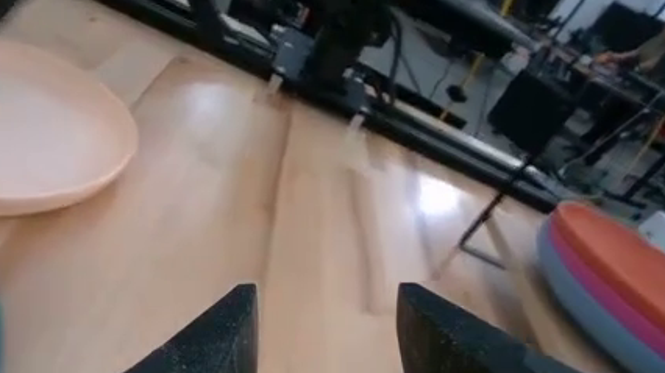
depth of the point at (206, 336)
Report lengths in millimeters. About 77 millimetres
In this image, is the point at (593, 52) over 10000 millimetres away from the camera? Nope
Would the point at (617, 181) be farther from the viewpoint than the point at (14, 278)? Yep
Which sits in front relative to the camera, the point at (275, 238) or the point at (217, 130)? The point at (275, 238)
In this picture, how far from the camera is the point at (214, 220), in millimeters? About 335 millimetres
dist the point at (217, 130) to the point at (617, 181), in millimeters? About 4348 millimetres
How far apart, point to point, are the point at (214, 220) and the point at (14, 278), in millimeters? About 134 millimetres
